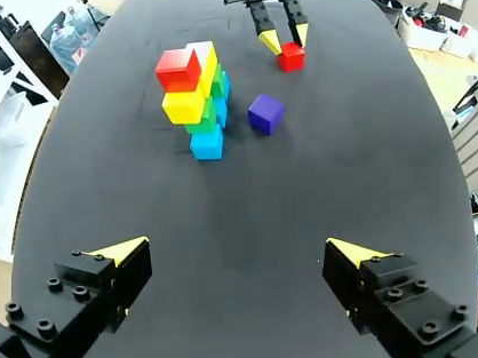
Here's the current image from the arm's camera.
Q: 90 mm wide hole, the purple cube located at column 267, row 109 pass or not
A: Yes
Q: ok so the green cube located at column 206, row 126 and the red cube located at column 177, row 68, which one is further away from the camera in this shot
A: I think the green cube.
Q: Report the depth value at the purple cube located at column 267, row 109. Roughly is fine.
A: Roughly 269 mm from the viewpoint.
